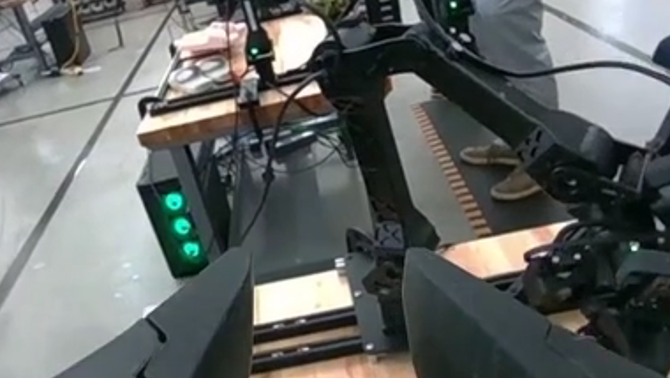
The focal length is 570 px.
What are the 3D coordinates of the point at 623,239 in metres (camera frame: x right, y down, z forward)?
(0.264, 0.046, 0.547)

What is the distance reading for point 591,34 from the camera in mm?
4034

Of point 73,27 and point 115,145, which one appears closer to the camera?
point 115,145

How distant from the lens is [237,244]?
249.8 centimetres

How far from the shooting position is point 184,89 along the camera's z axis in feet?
6.298

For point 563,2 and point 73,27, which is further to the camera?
point 73,27

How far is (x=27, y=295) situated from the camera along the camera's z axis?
262.7 centimetres

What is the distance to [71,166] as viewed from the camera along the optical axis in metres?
3.872

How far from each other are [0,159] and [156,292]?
2.564 metres

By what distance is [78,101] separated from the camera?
516.2cm

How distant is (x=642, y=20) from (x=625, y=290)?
13.757 feet

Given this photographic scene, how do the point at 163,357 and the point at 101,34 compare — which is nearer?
the point at 163,357

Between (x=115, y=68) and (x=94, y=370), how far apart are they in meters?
6.316

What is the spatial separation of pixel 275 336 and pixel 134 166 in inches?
123.88

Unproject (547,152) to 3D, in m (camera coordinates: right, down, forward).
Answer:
(0.203, -0.035, 0.566)

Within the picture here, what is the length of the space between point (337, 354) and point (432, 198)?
6.771ft

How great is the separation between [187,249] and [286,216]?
1.704 ft

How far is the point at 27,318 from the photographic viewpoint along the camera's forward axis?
2474 mm

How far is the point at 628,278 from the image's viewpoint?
51.6 cm

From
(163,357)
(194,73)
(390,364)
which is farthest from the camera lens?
(194,73)

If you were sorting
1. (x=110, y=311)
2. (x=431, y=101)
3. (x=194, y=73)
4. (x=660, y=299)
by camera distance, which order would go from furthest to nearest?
(x=431, y=101) > (x=110, y=311) > (x=194, y=73) > (x=660, y=299)

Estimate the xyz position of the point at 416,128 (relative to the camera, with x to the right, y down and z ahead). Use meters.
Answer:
(0.480, -0.364, 3.455)

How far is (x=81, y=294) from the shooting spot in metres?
2.561
